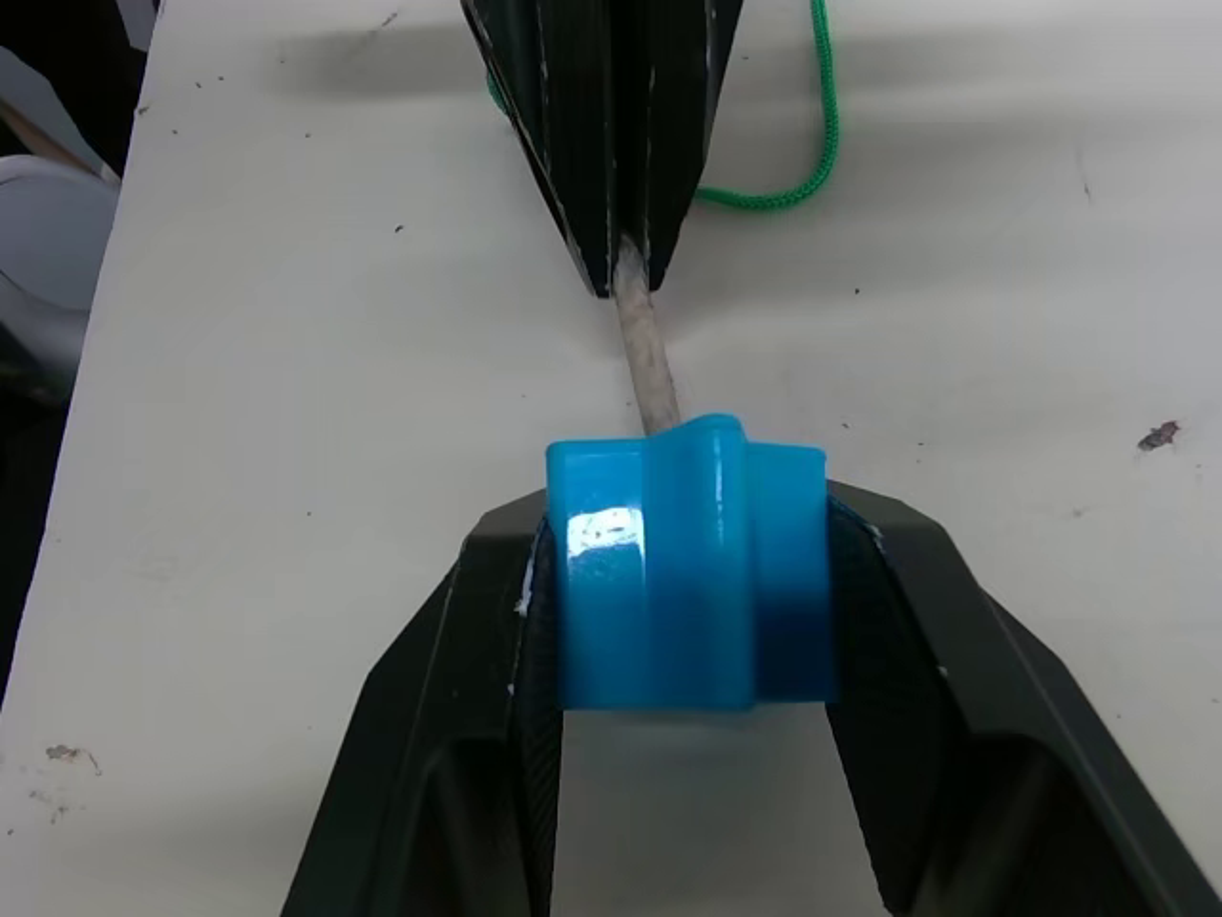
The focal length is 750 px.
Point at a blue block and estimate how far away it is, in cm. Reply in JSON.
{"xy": [690, 530], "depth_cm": 7.8}
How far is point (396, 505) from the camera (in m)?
0.106
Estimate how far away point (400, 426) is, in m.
0.111
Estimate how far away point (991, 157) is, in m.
0.126
